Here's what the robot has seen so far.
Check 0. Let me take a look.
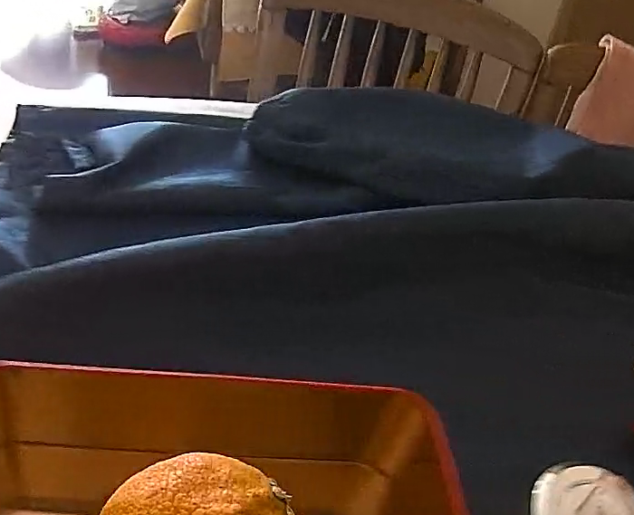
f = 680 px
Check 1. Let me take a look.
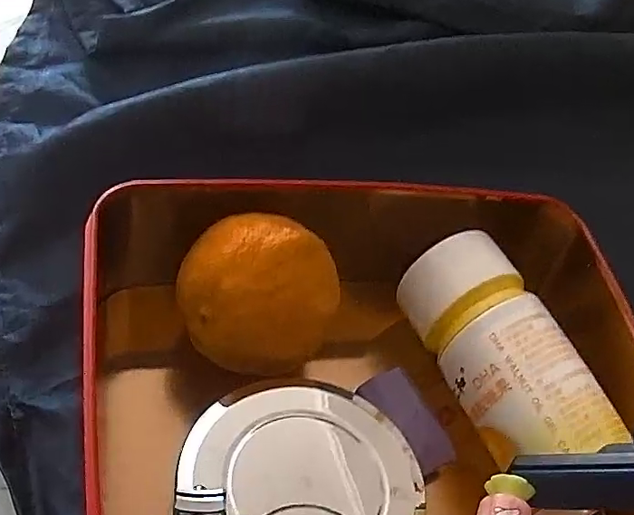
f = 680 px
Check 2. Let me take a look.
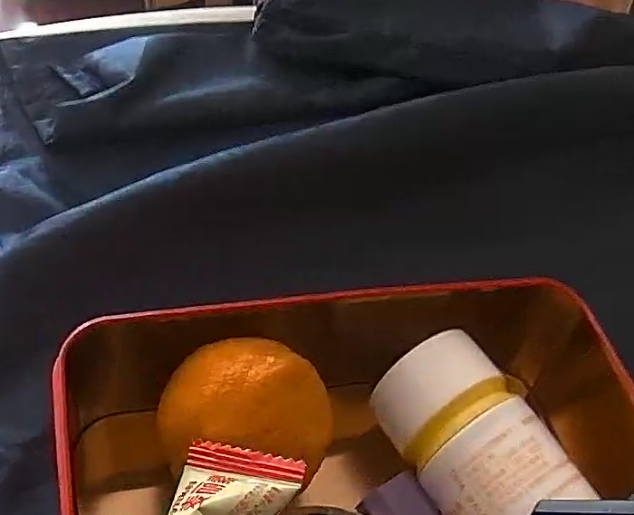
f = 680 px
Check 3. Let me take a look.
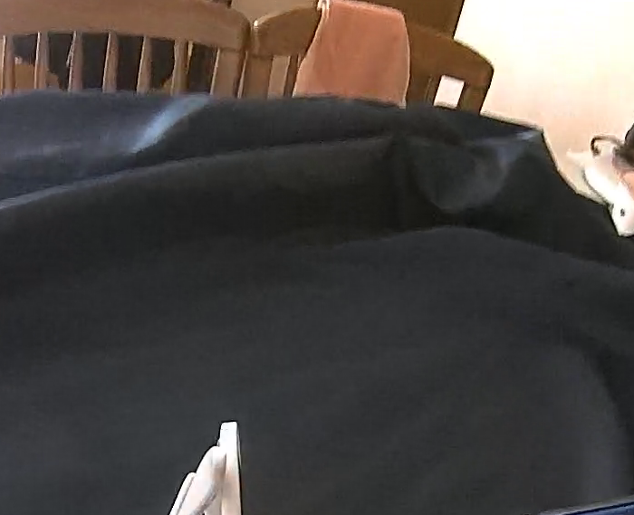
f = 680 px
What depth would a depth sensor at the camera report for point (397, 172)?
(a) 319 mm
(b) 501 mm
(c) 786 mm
(b) 501 mm

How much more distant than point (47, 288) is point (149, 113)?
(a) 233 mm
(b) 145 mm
(b) 145 mm

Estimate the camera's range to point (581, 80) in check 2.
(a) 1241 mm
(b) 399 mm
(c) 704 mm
(b) 399 mm

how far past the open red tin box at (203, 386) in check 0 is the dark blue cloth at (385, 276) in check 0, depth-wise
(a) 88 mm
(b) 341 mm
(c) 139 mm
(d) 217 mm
(c) 139 mm

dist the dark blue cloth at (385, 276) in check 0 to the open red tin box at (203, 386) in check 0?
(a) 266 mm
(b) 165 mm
(b) 165 mm

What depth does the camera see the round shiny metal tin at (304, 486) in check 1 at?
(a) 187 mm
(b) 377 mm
(a) 187 mm

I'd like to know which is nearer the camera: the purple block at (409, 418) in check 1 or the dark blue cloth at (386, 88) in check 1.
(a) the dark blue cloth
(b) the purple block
(b) the purple block

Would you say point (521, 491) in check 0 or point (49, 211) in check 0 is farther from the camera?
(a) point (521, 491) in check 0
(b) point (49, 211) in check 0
(b) point (49, 211) in check 0

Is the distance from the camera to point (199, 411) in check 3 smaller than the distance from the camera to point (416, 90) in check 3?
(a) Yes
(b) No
(a) Yes

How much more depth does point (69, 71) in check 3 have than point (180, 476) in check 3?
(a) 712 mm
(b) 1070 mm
(a) 712 mm

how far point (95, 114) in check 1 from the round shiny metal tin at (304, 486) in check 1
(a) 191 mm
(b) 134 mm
(a) 191 mm

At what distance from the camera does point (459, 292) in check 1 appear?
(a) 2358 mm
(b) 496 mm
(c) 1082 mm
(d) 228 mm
(d) 228 mm

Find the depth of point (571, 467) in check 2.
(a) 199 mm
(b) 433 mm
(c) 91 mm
(a) 199 mm

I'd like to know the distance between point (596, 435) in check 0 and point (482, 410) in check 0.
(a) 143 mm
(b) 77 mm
(b) 77 mm

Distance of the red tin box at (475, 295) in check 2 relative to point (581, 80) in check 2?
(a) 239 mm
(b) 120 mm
(a) 239 mm

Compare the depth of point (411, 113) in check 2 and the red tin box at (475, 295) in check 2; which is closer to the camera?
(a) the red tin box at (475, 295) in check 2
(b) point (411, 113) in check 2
(a) the red tin box at (475, 295) in check 2

